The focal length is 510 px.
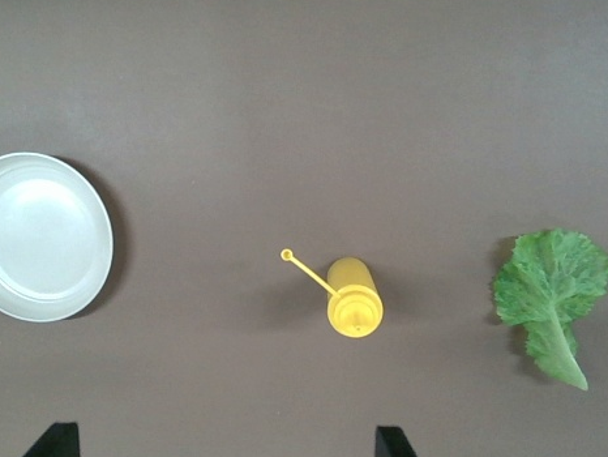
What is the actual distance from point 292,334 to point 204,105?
28.0 centimetres

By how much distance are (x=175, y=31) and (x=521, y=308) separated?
0.481 metres

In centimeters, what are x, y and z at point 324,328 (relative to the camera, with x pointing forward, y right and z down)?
(58.4, 2.3, 11.6)

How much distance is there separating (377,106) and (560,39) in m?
0.192

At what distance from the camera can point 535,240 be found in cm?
55.6

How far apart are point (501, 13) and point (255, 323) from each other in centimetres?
42.1

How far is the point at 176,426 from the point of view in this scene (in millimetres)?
606

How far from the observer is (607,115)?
0.546 metres

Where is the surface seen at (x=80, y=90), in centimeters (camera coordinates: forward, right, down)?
(56.2, -25.4, -15.6)

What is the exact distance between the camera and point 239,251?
0.577 m

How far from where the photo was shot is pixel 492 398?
0.587 m

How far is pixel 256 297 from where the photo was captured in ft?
1.912

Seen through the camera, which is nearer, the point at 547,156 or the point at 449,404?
the point at 547,156

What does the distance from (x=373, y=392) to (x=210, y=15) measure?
0.462 metres

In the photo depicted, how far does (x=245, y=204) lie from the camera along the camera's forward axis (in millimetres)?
570

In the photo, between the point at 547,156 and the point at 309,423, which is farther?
the point at 309,423

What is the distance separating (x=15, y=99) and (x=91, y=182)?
130mm

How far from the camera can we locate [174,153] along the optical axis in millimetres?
566

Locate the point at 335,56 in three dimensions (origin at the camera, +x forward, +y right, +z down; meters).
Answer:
(0.548, 0.033, -0.181)

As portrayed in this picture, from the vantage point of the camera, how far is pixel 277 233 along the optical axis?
0.573 metres
